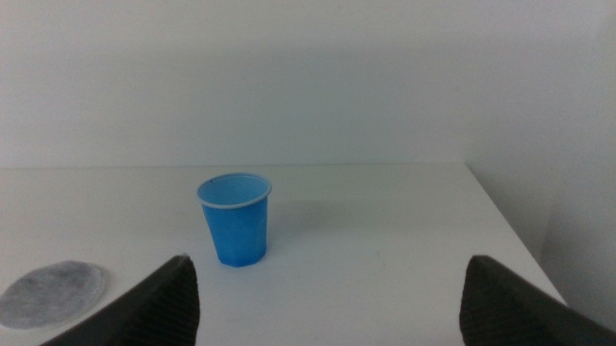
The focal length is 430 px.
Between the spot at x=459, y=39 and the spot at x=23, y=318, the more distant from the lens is the spot at x=459, y=39.
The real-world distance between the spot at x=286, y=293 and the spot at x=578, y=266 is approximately 46.3 centimetres.
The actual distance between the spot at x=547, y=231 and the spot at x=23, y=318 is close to 70.7 centimetres.
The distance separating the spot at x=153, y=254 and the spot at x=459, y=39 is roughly 46.5 centimetres.
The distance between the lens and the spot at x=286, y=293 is 39.6 centimetres.
